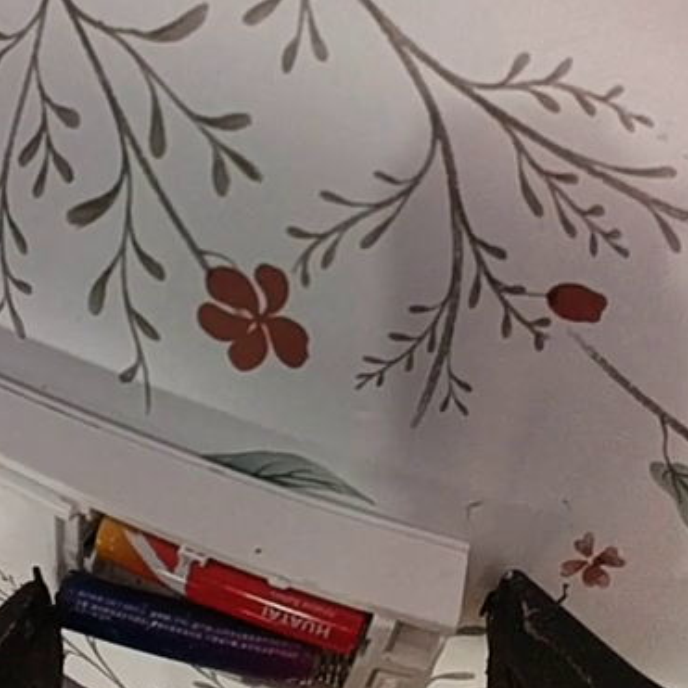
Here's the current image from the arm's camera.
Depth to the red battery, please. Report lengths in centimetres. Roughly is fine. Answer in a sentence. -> From the lens, the red battery is about 8 centimetres away.
